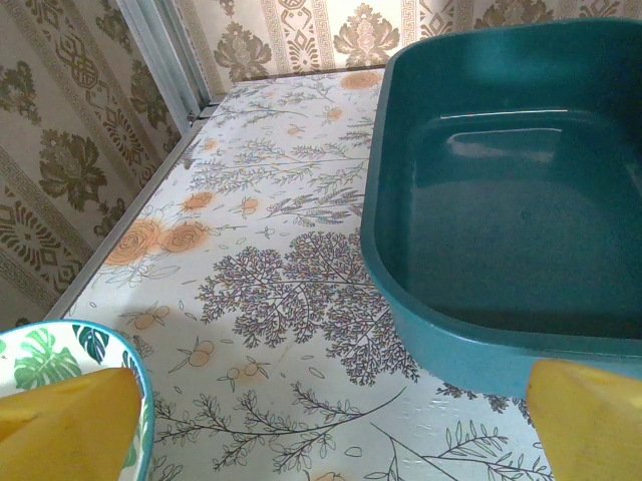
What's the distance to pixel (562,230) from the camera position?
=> 21 cm
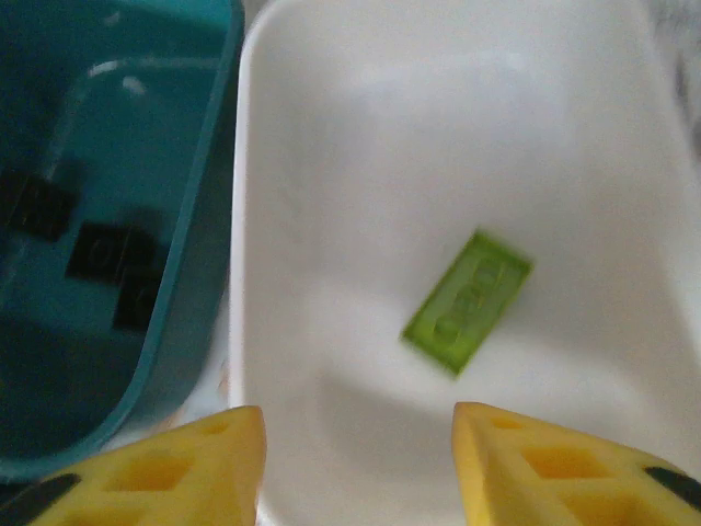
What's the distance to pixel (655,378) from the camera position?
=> 16 cm
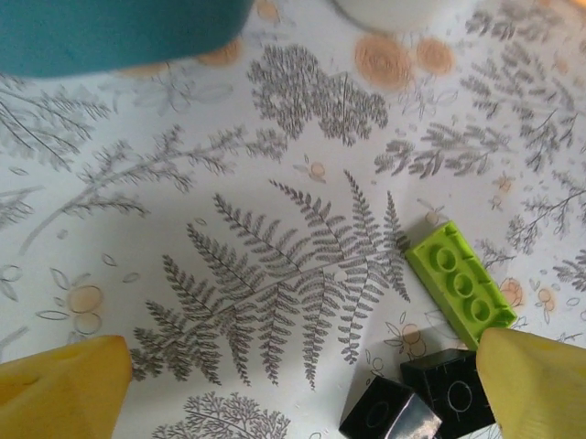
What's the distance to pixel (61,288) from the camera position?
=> 15 cm
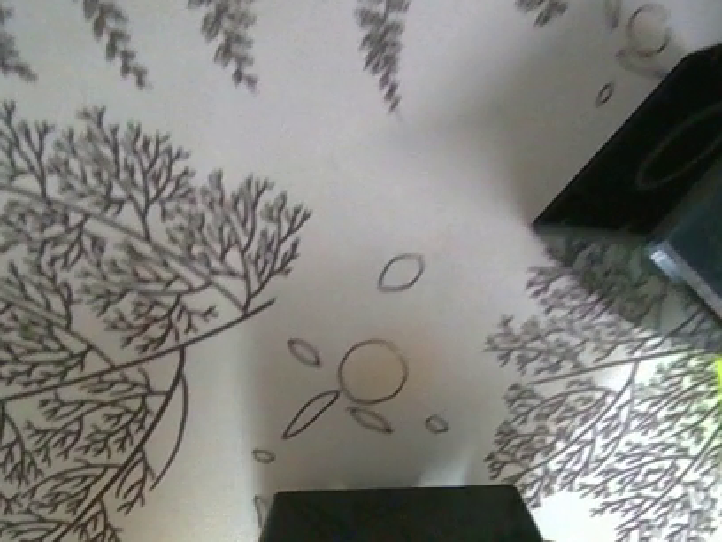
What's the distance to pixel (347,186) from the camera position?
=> 9 cm
